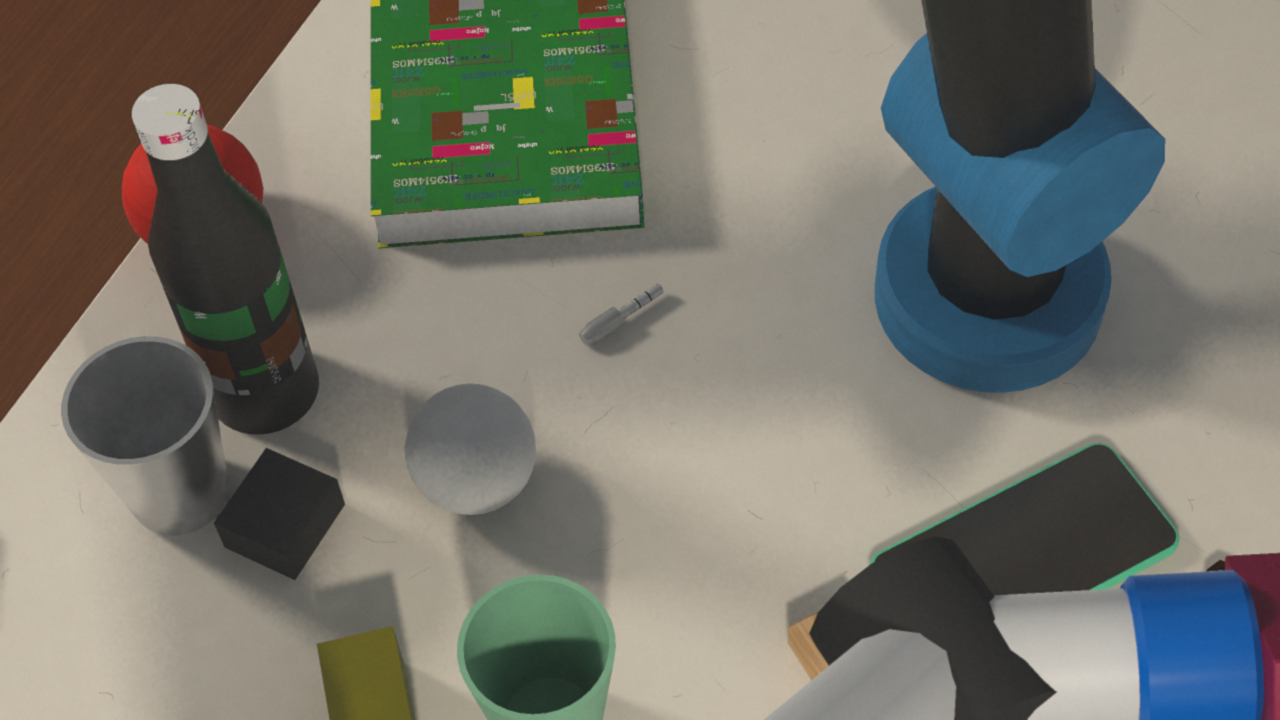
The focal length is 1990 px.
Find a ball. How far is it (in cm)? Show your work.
Position in the image: (470, 449)
Edge pixels: (424, 403), (516, 495)
Span in the image = sqrt((516 - 424)**2 + (495 - 403)**2) = 130 px
Actual span ~ 6.5 cm
Depth = focal length * actual span / span in the image = 1990 * 6.5 / 130 = 99.5 cm
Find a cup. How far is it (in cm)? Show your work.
Position in the image: (145, 419)
Edge pixels: (96, 352), (223, 504)
Span in the image = sqrt((223 - 96)**2 + (504 - 352)**2) = 198 px
Actual span ~ 10.4 cm
Depth = focal length * actual span / span in the image = 1990 * 10.4 / 198 = 104.5 cm
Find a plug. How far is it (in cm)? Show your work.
Position in the image: (616, 317)
Edge pixels: (581, 340), (661, 287)
Span in the image = sqrt((661 - 581)**2 + (340 - 287)**2) = 96 px
Actual span ~ 5.5 cm
Depth = focal length * actual span / span in the image = 1990 * 5.5 / 96 = 114.0 cm
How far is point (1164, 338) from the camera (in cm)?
107.8
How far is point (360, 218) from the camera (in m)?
1.14
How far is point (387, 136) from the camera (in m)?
1.13
